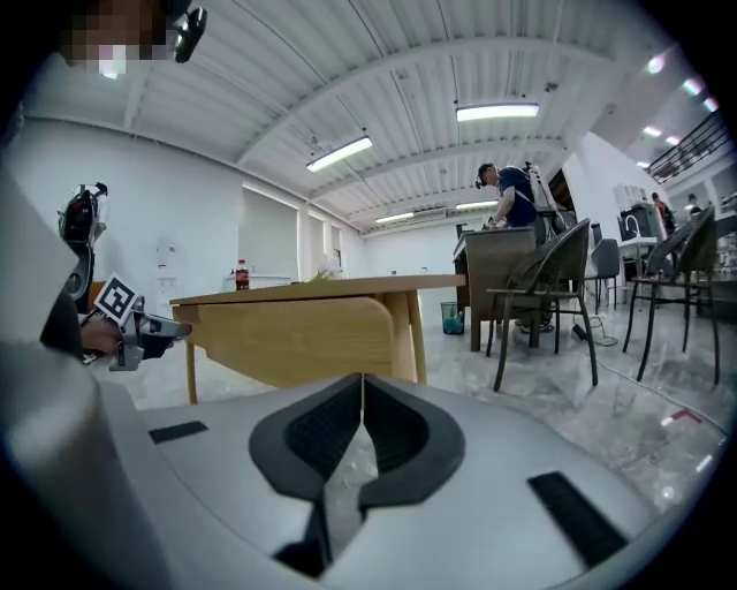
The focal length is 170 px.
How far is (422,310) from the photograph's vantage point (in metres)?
2.201

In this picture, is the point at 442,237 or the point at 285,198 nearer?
the point at 285,198

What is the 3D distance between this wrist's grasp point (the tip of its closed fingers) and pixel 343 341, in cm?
6.0

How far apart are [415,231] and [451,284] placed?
5.847m

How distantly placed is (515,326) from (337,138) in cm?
355.3

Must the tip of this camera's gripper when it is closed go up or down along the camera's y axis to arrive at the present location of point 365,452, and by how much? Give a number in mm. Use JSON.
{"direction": "down", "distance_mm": 395}

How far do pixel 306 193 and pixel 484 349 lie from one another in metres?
4.531

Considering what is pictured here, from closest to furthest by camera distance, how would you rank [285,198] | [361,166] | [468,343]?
[468,343] → [361,166] → [285,198]

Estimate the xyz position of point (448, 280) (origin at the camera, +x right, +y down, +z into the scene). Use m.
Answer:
(0.100, -0.012, 0.199)

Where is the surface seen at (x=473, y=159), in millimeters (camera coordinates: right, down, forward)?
(2244, -2712, 2767)

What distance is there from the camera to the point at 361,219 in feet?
17.501

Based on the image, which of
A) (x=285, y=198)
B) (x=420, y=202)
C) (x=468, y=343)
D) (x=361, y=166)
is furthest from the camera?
(x=420, y=202)

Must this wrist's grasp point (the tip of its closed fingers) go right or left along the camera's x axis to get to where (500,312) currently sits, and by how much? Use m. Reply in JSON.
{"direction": "right", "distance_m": 0.828}

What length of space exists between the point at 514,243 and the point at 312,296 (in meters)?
1.220

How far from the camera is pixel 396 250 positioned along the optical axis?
5.781m

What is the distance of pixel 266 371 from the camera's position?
217 millimetres

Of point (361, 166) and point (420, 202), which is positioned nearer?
point (361, 166)

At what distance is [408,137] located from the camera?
234.3cm

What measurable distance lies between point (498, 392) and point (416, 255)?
531.3 cm

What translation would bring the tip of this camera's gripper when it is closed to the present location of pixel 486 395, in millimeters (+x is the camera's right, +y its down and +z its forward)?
(480, 359, 434)

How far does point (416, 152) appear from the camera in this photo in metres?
2.725

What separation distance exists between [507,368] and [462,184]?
473.5 centimetres

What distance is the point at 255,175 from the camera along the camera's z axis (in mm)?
2589

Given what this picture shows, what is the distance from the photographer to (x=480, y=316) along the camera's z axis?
0.972 meters

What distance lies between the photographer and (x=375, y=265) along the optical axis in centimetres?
610.9

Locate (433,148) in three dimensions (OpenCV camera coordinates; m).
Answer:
(1.255, -2.627, 2.573)

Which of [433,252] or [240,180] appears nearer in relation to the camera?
[240,180]
